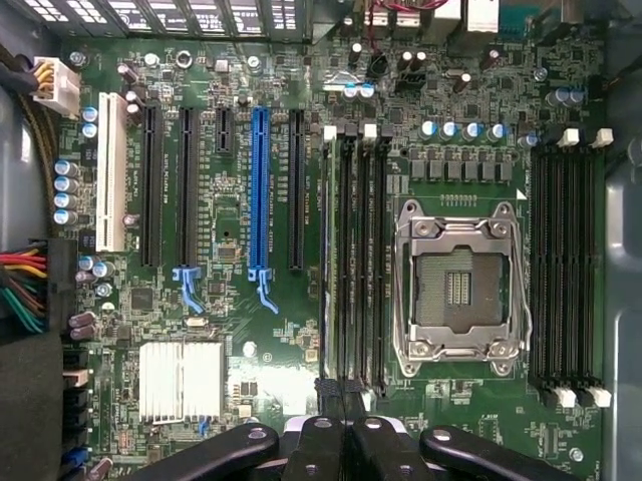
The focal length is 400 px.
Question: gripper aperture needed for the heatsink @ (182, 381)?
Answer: About 0.046 m

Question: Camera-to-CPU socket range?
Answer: About 0.233 m

